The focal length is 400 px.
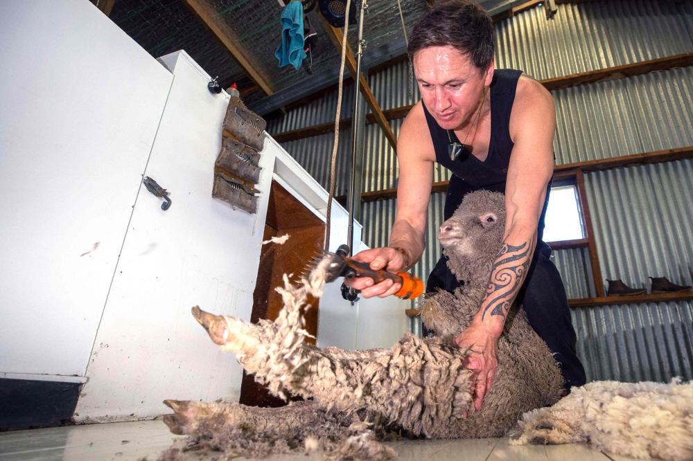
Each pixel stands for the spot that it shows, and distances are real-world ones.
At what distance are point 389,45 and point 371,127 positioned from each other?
1.44 metres

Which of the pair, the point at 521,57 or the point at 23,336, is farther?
the point at 521,57

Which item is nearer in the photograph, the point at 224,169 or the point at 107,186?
the point at 107,186

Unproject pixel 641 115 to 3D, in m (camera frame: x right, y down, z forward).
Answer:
(4.42, -1.72, 5.93)

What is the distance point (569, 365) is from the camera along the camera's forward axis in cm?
142

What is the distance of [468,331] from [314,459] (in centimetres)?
66

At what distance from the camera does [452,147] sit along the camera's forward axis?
169 centimetres

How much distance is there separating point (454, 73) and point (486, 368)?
3.35 ft

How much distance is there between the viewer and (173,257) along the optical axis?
6.60 ft

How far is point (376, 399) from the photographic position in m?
0.85

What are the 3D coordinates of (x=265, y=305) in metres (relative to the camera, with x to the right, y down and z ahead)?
(-0.73, 0.68, 3.58)

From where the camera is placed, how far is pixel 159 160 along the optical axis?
1984 millimetres

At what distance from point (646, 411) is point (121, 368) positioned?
1.79 m

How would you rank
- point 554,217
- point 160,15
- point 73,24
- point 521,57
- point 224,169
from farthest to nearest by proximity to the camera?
point 521,57 > point 554,217 > point 160,15 > point 224,169 > point 73,24

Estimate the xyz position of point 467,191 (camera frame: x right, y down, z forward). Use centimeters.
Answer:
(59, -19, 192)

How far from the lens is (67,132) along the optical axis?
1.56 m

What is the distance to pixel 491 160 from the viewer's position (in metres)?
1.68

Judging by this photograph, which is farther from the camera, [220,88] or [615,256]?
[615,256]

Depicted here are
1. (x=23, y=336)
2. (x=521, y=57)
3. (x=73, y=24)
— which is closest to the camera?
(x=23, y=336)

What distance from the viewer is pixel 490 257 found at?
1.43 metres

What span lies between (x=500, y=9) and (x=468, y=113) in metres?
6.70

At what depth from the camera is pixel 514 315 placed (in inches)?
55.4

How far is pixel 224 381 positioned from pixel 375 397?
168cm
